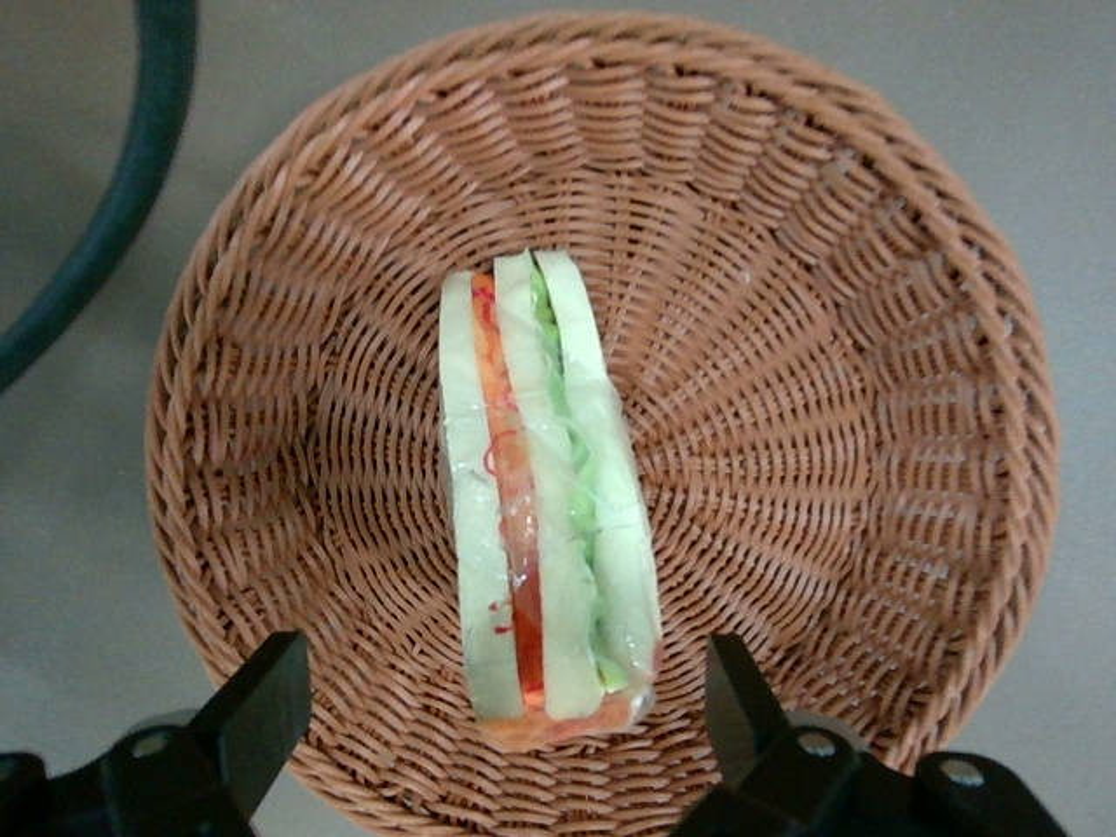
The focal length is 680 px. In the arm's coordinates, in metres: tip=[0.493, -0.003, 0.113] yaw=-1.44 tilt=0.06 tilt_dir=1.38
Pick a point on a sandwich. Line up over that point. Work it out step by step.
Sandwich: at (544, 558)
Going straight down, the gripper lands at: (512, 644)
Offset right in the image ~ 0.007 m
Offset up in the image ~ 0.018 m
Image right, in the arm's axes = (cos(yaw), sin(yaw)) = (cos(-1.44), sin(-1.44)) = (0.130, -0.991)
Image up, in the arm's axes = (-sin(yaw), cos(yaw)) = (0.991, 0.130)
Move = offset right * image right + offset up * image up = 0.007 * (0.130, -0.991) + 0.018 * (0.991, 0.130) = (0.019, -0.005) m
Target = tip + move = (0.493, -0.003) + (0.019, -0.005) = (0.512, -0.008) m
Length of the move = sqrt(0.019**2 + (-0.005)**2) = 0.01965 m
Lined up before moving (within 0.02 m)? 0.01965 < 0.02, so yes
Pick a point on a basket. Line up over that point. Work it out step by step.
Basket: at (837, 436)
Going straight down, the gripper lands at: (512, 644)
Offset right in the image ~ 0.109 m
Offset up in the image ~ 0.035 m
Image right, in the arm's axes = (cos(yaw), sin(yaw)) = (cos(-1.44), sin(-1.44)) = (0.130, -0.991)
Image up, in the arm's axes = (-sin(yaw), cos(yaw)) = (0.991, 0.130)
Move = offset right * image right + offset up * image up = 0.109 * (0.130, -0.991) + 0.035 * (0.991, 0.130) = (0.049, -0.103) m
Target = tip + move = (0.493, -0.003) + (0.049, -0.103) = (0.542, -0.106) m
Length of the move = sqrt(0.049**2 + (-0.103)**2) = 0.114 m
Lined up before moving (within 0.02 m)? 0.114 >= 0.02, so no
